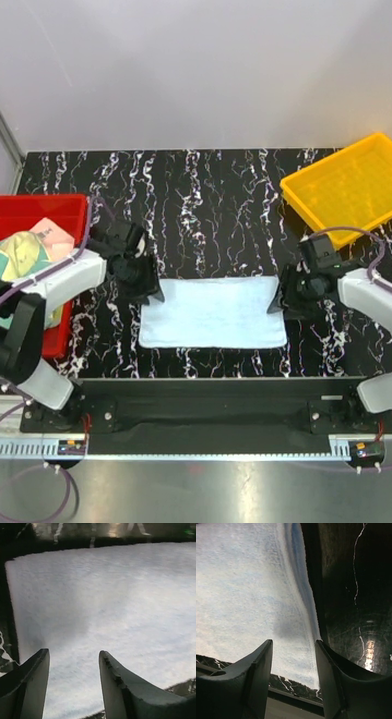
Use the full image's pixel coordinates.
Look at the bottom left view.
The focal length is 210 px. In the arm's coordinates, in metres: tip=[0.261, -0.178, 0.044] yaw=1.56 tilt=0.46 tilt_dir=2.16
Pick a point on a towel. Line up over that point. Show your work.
Towel: at (136, 610)
Spot straight below the gripper: (62, 635)
Offset right in the picture ≈ 0.067 m
Offset up in the picture ≈ 0.011 m
Picture right, in the arm's axes = (cos(yaw), sin(yaw)) = (cos(1.56), sin(1.56)) = (0.011, 1.000)
Picture up, in the arm's axes = (-sin(yaw), cos(yaw)) = (-1.000, 0.011)
Move = offset right × picture right + offset up × picture up = 0.067 × (0.011, 1.000) + 0.011 × (-1.000, 0.011) = (-0.010, 0.067) m
Target = tip + move = (0.261, -0.178) + (-0.010, 0.067) = (0.251, -0.111) m
Distance to move = √((-0.010)² + 0.067²) = 0.068 m
Already lined up (within 0.02 m)? 0.068 ≥ 0.02, so no
